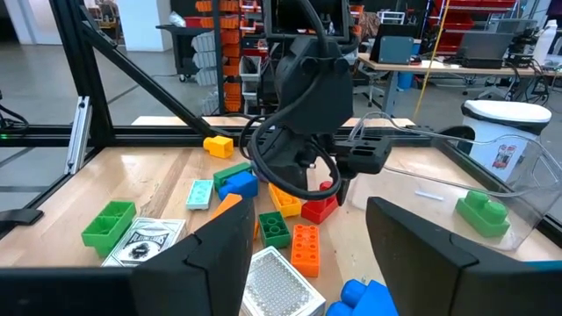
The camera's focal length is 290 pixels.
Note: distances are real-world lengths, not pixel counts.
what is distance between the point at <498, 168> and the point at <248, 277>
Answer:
48.0 cm.
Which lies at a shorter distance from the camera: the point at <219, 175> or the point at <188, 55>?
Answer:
The point at <219, 175>.
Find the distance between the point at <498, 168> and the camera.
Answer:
49.9 cm.
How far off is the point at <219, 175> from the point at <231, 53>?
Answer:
229.4 cm.
